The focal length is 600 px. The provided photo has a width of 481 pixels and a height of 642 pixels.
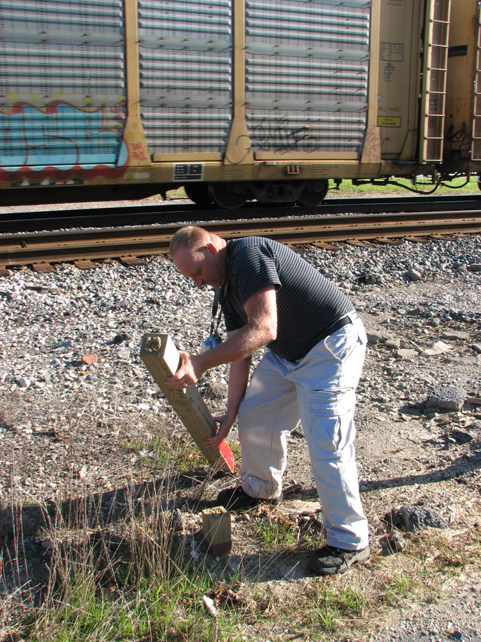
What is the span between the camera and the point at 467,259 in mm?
7887

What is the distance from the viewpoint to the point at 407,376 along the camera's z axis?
450cm

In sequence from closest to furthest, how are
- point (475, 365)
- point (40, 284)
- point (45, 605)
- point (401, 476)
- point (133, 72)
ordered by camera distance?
point (45, 605) → point (401, 476) → point (475, 365) → point (40, 284) → point (133, 72)

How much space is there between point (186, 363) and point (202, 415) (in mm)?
534

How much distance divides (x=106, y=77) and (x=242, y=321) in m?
6.10

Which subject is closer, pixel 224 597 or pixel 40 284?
pixel 224 597

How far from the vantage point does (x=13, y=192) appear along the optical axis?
8094 mm

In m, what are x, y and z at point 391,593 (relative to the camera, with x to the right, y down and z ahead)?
(0.61, 1.11, 2.42)

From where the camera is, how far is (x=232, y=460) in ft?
10.8

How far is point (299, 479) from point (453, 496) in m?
0.81

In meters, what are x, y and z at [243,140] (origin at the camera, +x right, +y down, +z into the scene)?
(0.04, -2.65, 8.78)

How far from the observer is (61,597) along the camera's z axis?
2.31m

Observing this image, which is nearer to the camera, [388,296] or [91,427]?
[91,427]

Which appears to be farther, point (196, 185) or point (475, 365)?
point (196, 185)

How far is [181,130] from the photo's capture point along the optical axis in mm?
8336

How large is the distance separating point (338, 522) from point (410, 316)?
139 inches

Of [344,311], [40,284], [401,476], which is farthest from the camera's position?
[40,284]

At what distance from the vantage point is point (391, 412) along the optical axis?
401 centimetres

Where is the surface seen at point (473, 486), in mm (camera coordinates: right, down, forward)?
(1243, 880, 3180)

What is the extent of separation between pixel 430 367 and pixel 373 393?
66cm

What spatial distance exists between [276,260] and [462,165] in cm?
924

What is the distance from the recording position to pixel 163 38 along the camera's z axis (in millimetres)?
7938

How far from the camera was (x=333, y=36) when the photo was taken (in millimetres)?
9141
